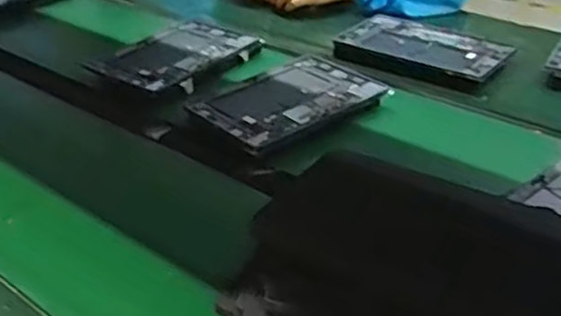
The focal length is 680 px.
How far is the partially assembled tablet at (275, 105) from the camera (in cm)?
107.9
